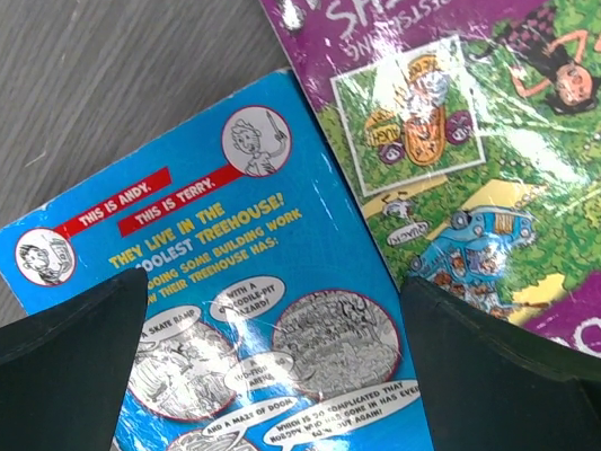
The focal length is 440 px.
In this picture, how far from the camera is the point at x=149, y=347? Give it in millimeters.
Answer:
I'd estimate 167 millimeters.
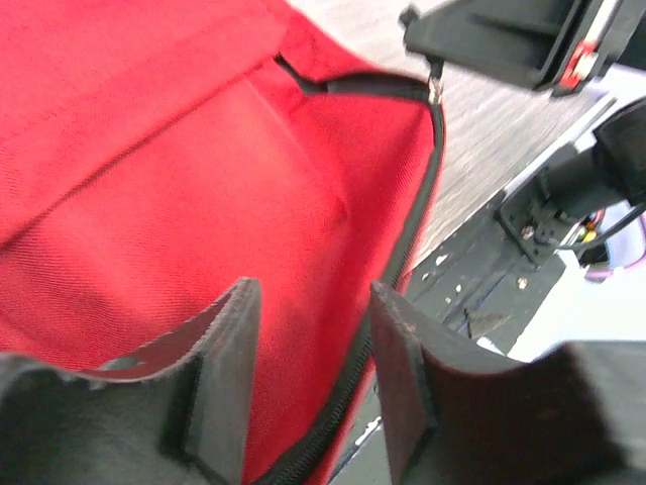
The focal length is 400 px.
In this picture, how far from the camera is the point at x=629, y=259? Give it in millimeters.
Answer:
I'd estimate 467 millimeters.
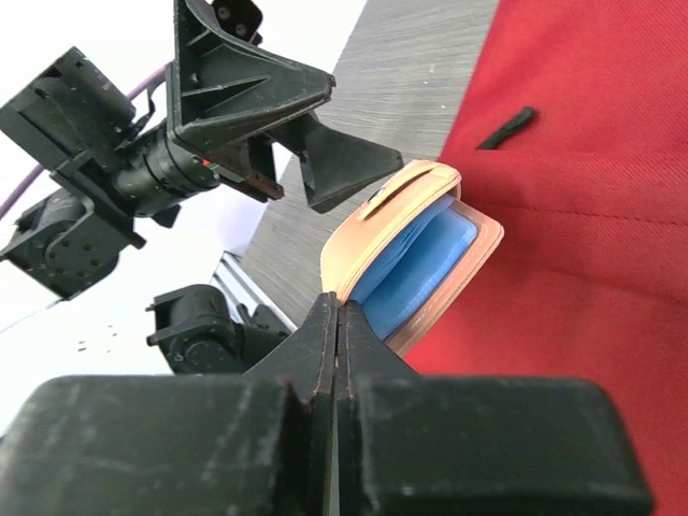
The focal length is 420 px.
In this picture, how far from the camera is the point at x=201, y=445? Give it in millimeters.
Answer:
I'd estimate 31 millimeters.
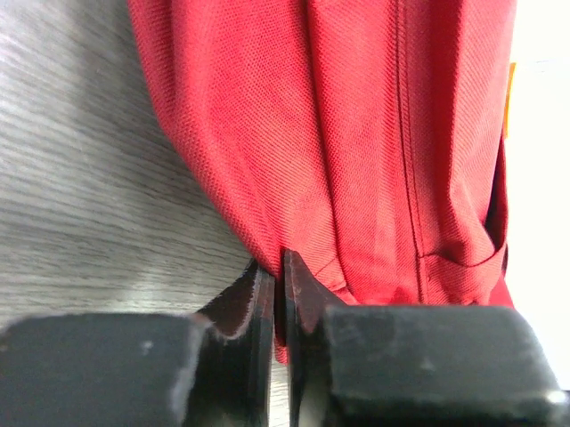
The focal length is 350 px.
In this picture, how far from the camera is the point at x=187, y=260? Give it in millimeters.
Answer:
I'd estimate 159 millimeters.
